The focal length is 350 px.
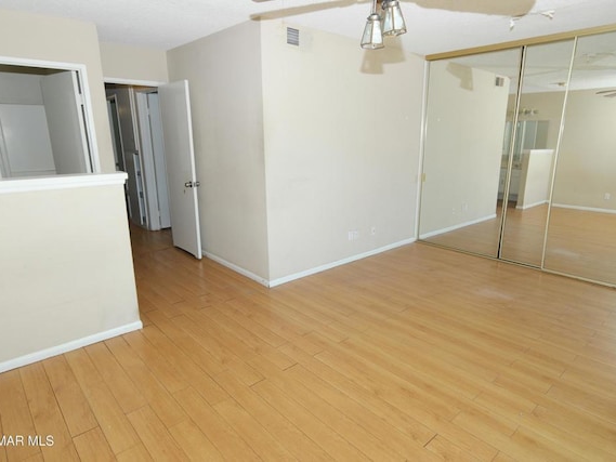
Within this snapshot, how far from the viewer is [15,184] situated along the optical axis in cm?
237

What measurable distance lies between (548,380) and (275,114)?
3.13 metres

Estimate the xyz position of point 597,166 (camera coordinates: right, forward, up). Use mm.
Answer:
(4108, 4826, 921)

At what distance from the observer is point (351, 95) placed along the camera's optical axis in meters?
4.08

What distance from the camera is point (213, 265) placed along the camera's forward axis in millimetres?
4512

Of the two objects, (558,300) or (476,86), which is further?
(476,86)

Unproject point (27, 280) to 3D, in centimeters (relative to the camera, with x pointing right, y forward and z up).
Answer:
(-192, 250, -34)

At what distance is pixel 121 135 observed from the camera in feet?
21.2

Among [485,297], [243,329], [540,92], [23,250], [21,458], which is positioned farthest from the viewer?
[540,92]

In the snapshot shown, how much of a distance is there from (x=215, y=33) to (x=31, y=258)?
9.08ft

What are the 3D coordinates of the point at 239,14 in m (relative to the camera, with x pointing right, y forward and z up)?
(-0.60, 3.14, 1.91)

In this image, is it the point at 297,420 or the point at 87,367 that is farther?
the point at 87,367

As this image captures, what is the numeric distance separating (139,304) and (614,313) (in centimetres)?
454

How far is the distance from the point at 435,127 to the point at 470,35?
1583mm

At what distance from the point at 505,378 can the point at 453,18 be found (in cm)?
308

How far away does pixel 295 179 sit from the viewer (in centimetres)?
378

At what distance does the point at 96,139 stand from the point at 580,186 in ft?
21.1

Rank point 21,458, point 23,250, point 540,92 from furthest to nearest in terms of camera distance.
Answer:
1. point 540,92
2. point 23,250
3. point 21,458

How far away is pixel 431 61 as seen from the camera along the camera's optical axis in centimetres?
493

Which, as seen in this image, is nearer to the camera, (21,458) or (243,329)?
(21,458)

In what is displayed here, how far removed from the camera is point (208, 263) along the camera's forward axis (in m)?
4.60

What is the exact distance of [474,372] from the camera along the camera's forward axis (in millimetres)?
2392

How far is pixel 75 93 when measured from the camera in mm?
3765
